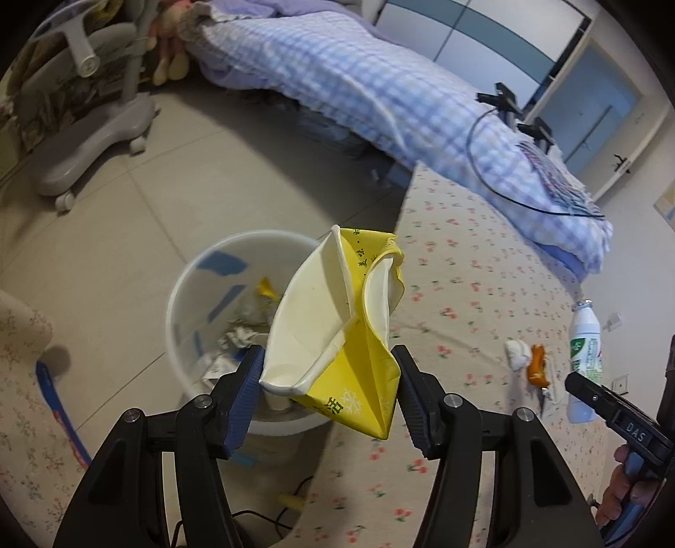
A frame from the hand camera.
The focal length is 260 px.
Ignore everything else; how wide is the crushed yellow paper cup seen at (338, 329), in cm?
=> Best guess: 4.4 cm.
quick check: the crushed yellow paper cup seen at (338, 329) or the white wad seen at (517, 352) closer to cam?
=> That would be the crushed yellow paper cup.
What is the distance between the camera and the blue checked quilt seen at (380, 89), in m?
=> Close to 0.458 m.
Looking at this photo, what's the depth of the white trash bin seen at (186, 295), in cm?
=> Looks like 21.2 cm.
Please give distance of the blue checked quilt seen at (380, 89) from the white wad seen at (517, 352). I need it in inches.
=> Around 22.7 in, point to point.
